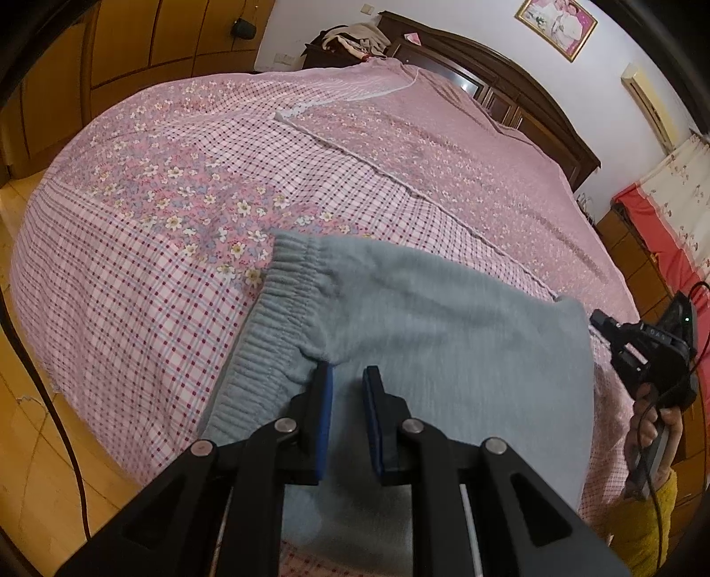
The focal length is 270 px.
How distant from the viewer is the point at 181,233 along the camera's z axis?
5.59 inches

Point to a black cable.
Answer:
[66, 444]

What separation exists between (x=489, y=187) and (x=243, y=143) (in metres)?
0.338

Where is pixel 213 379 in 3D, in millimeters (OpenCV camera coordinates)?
(-65, 38, 122)

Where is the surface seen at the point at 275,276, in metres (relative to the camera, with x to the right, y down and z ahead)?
(-0.033, -0.013, 0.132)

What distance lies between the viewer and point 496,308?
0.162 metres

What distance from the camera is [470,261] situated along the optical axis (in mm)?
205

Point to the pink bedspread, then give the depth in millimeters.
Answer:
(177, 187), 151 millimeters

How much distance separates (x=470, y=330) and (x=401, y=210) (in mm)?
111

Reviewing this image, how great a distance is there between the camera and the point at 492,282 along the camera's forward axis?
0.561 ft

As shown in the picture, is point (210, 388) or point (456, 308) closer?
point (210, 388)

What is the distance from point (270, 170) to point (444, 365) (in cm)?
18.4

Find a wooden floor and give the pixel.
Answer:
(35,444)

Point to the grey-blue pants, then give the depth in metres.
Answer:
(425,341), 0.142 metres

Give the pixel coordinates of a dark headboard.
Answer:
(510,75)

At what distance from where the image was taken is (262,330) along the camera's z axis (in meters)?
0.120

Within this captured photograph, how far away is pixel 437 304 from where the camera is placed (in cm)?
15.4

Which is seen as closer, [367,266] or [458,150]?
[367,266]

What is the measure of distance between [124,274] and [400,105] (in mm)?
652

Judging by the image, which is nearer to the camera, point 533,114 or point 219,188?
point 219,188

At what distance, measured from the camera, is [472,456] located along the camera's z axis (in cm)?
6.9

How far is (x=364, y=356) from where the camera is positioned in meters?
0.131
